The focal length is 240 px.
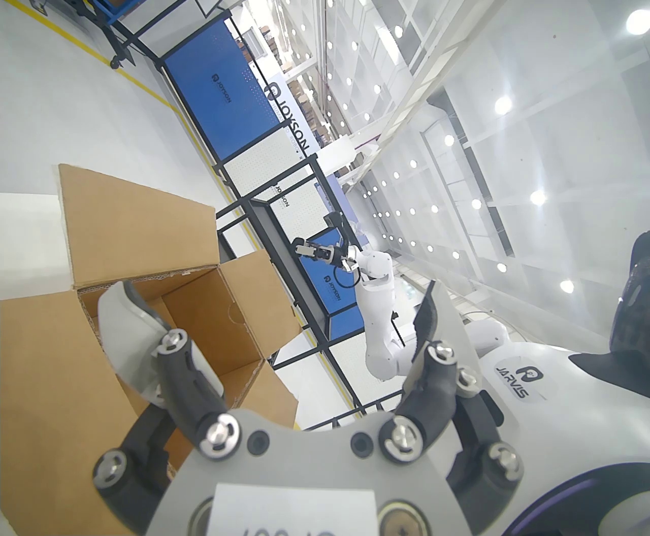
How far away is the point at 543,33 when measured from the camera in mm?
2638

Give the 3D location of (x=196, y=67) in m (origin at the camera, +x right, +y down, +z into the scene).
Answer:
(-1.393, -2.492, 2.810)

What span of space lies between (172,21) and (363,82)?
156.27 inches

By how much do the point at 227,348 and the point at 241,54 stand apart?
3611mm

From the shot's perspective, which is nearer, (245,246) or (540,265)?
(245,246)

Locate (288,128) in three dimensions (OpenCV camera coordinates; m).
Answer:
(-0.277, -1.818, 3.023)

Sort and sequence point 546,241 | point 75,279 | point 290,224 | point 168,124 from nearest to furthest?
point 75,279, point 168,124, point 290,224, point 546,241

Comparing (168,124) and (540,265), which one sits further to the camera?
(540,265)

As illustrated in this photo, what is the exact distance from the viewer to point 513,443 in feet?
0.996

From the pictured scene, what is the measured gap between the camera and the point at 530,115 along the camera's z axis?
3.418 metres

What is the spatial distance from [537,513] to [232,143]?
11.791ft

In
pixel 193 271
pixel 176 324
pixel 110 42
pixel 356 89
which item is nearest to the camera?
pixel 193 271

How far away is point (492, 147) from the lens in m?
4.266

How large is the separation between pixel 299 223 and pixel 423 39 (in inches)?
137.28

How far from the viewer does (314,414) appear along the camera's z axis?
245.1 cm

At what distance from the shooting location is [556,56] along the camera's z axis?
268.4 cm

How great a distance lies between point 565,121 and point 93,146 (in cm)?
534.9

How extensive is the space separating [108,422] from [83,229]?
0.182m

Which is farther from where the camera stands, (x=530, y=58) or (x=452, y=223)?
(x=452, y=223)

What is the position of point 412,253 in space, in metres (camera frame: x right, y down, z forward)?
(3.014, -0.571, 7.158)

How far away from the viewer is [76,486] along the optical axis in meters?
0.145

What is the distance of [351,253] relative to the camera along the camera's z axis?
680mm

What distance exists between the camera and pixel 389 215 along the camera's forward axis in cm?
704.9
